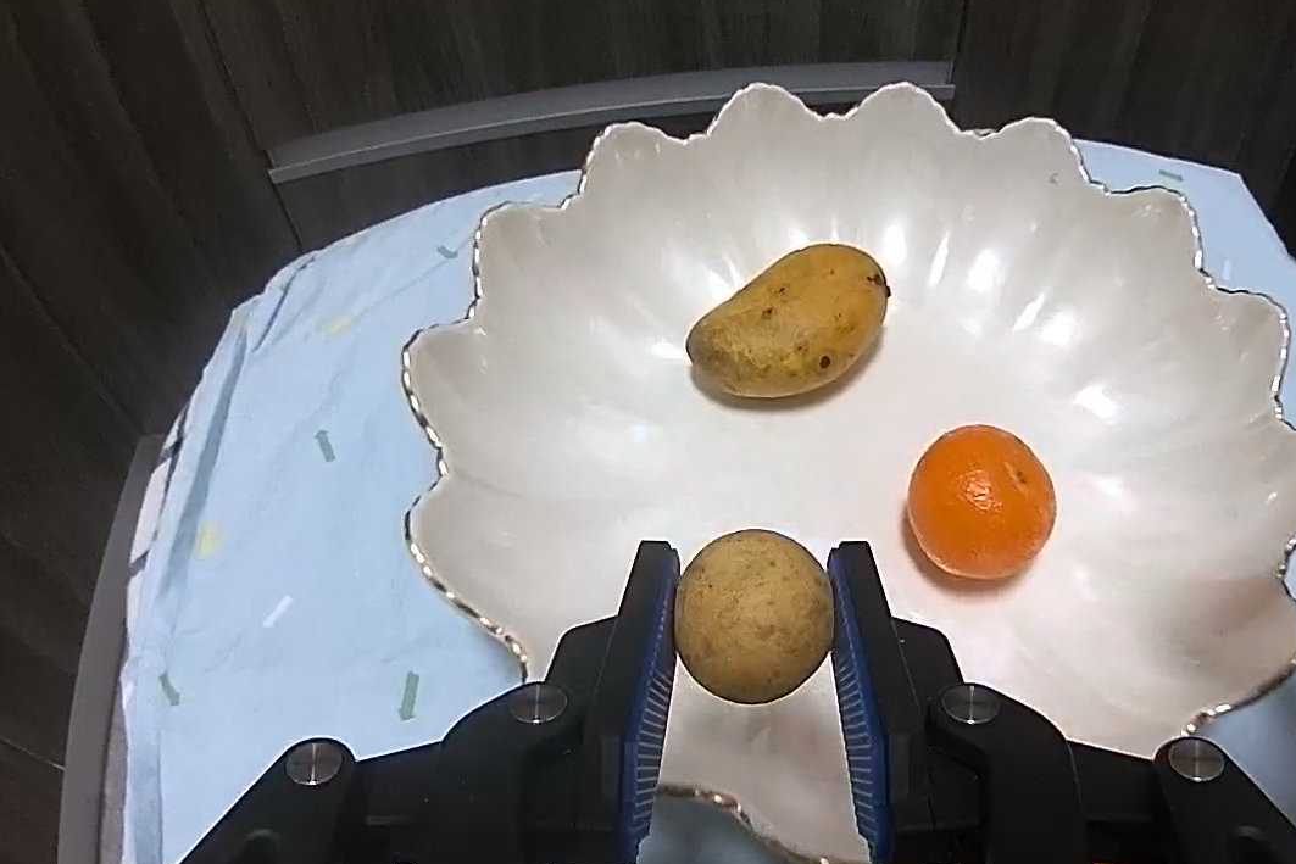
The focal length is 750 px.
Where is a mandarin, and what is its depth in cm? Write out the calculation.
Position in the image: (980, 505)
Edge pixels: (935, 563), (1025, 443)
Size in the image = sqrt((1025 - 935)^2 + (563 - 443)^2) = 150 px
Real size ≈ 4.4 cm
Depth = focal length * real size / size in the image = 750 * 4.4 / 150 = 22.0 cm
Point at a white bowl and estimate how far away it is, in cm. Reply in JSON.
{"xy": [1055, 307], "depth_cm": 28.4}
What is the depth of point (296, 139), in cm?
50.7
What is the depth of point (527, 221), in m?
0.250
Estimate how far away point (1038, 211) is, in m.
0.286
